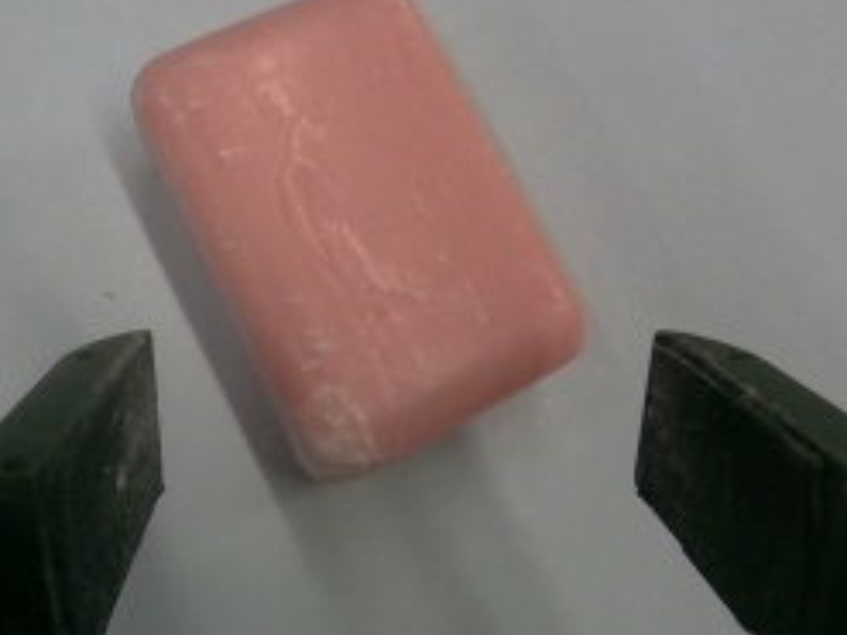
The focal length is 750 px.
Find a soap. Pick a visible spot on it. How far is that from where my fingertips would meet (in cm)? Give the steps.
Where the fingertips would meet: pixel (400, 386), depth ~ 11.2 cm
Soap: pixel (354, 221), depth ~ 11.6 cm
Forward = object depth - fingertip depth = 11.6 - 11.2 = 0.4 cm
Right of the fingertips ~ -0.7 cm
Down from the fingertips ~ -2.5 cm
Total distance = sqrt(forward**2 + right**2 + down**2) = sqrt(0.4**2 + (-0.7)**2 + (-2.5)**2) = 2.6 cm
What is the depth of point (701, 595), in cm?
14.3
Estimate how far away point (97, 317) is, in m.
0.138
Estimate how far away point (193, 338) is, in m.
0.139
